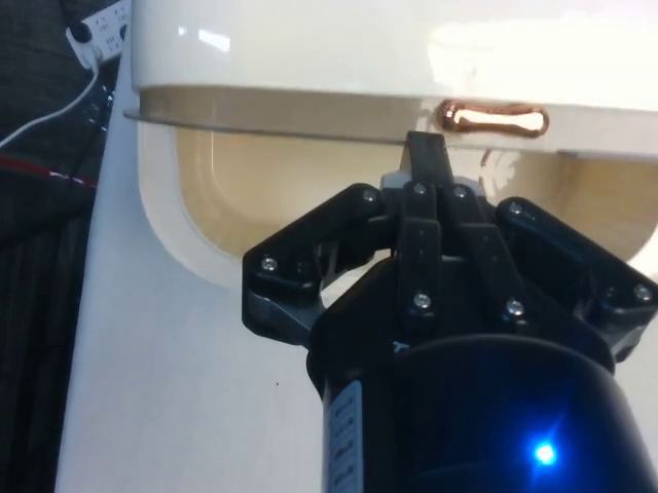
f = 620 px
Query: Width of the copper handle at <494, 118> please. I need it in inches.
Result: Around 0.4 inches across.
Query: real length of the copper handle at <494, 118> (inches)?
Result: Looks like 1.8 inches.
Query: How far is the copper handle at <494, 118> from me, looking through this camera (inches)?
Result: The camera is 9.7 inches from the copper handle at <494, 118>.
